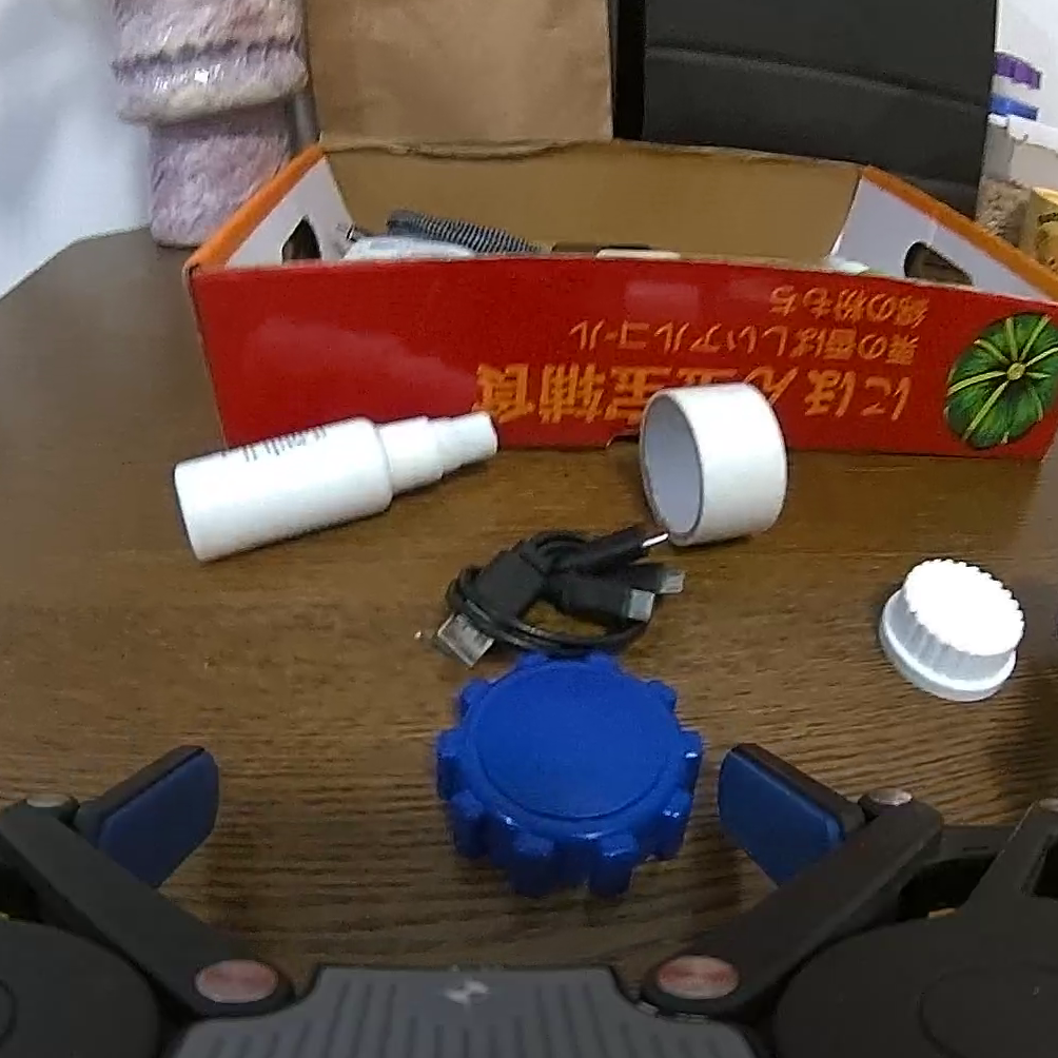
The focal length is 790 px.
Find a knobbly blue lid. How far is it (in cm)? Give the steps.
Pixel: (569, 777)
Edge pixels: (435, 776), (699, 776)
Span in pixels = 699 - 435 = 264 px
True span ~ 5.1 cm
Distance = focal length * true span / span in pixels = 790 * 5.1 / 264 = 15.3 cm
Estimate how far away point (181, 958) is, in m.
0.062
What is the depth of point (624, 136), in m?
0.477
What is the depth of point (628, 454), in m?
0.263
